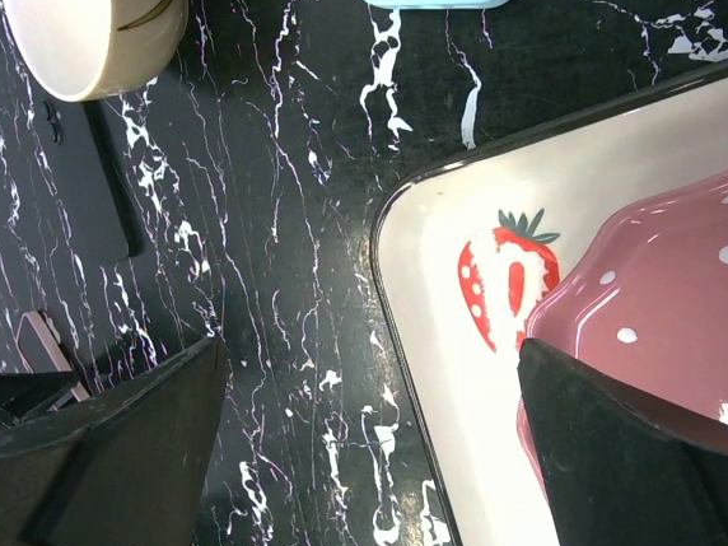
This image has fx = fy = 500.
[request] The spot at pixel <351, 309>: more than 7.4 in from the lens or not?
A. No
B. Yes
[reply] B
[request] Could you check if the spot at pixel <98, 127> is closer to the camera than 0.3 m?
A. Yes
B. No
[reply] B
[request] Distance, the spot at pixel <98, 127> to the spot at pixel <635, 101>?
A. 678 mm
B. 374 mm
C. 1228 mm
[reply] B
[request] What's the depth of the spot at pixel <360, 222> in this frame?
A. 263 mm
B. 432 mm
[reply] A
